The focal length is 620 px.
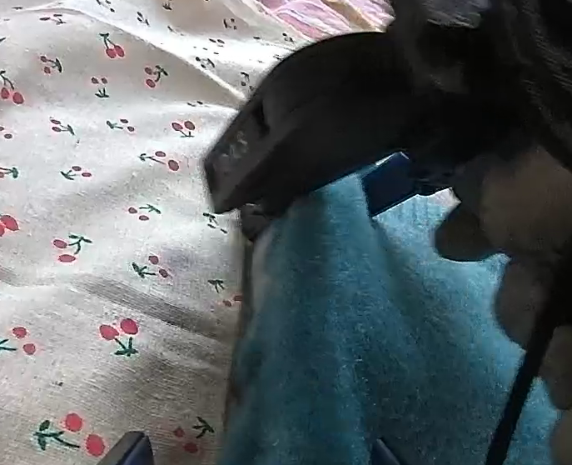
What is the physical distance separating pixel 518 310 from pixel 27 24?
10.63 inches

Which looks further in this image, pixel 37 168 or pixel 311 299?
pixel 37 168

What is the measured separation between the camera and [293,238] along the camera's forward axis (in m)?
0.202

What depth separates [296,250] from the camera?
0.198m

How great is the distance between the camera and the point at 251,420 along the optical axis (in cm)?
15.6

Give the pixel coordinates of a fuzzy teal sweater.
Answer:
[340,359]

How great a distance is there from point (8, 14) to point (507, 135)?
0.289 m

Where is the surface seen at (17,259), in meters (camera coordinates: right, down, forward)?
(-0.088, 0.007, 0.192)

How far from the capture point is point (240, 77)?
376 mm

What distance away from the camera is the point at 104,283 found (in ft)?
0.641

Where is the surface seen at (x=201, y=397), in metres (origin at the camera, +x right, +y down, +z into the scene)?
(-0.025, 0.049, 0.179)

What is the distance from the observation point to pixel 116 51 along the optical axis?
12.46 inches

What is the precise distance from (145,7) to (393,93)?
299 mm

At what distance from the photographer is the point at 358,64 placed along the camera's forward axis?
0.139 m

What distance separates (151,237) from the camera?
0.225m

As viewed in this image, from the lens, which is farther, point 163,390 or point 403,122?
point 163,390

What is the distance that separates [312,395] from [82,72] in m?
0.214
